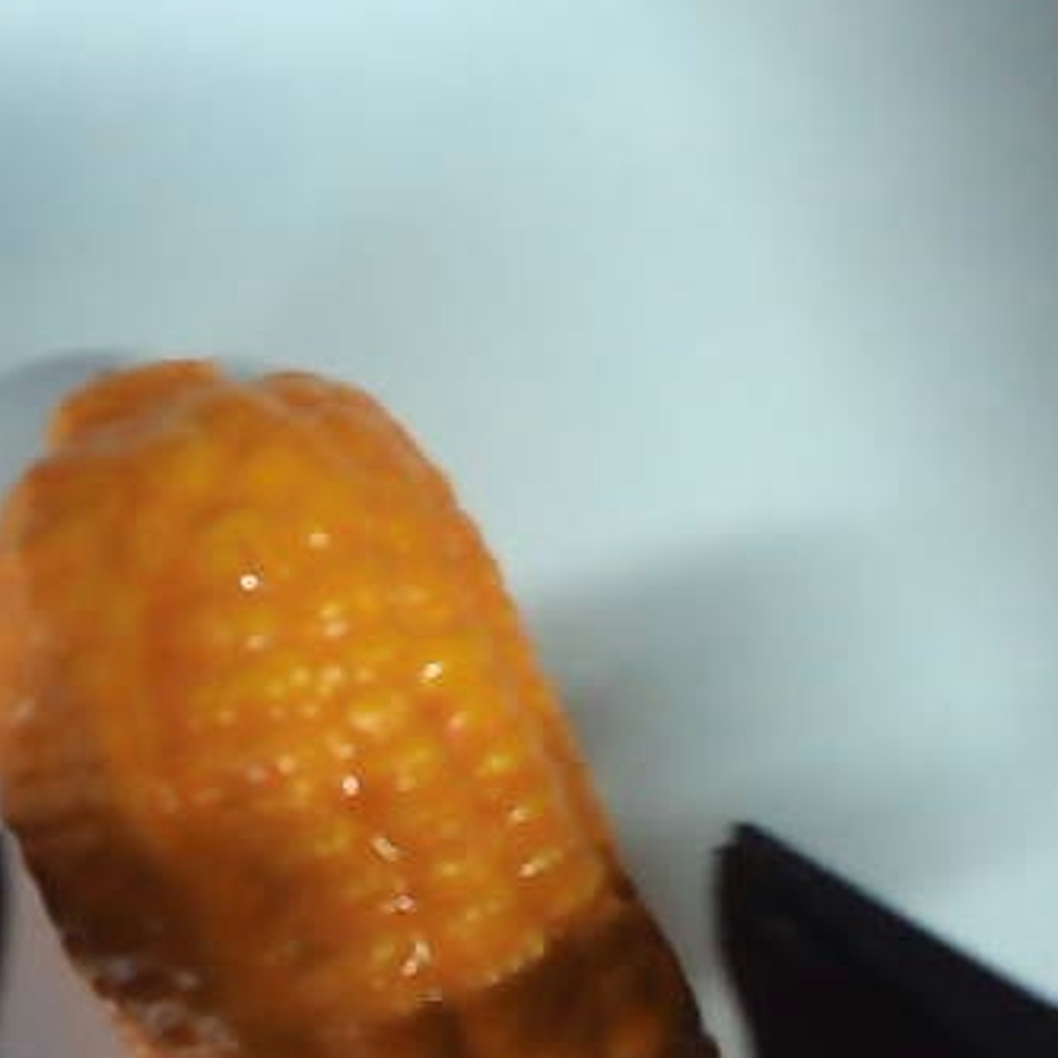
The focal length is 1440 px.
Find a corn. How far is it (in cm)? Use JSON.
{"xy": [300, 808], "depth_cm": 10.6}
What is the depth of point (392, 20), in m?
0.18
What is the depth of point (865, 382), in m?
0.18
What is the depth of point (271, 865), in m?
0.11
